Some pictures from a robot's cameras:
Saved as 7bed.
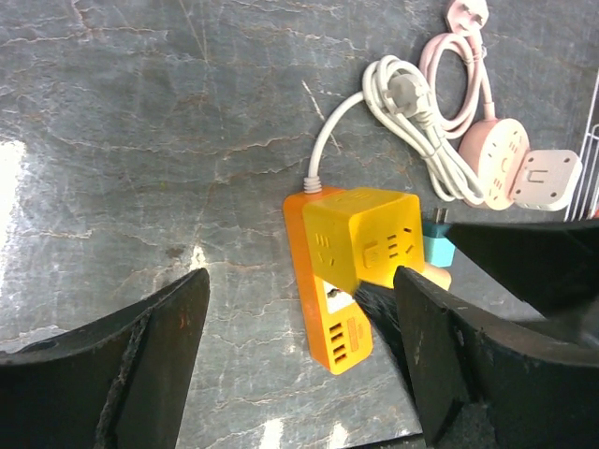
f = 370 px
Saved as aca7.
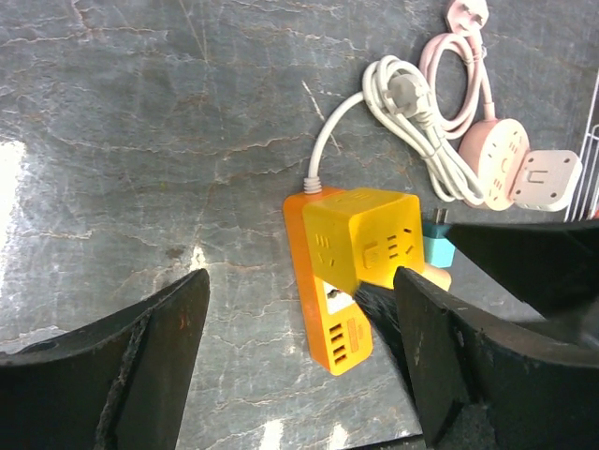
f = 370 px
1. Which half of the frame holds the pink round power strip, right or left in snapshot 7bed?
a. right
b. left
a
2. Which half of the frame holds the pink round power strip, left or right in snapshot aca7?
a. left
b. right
b
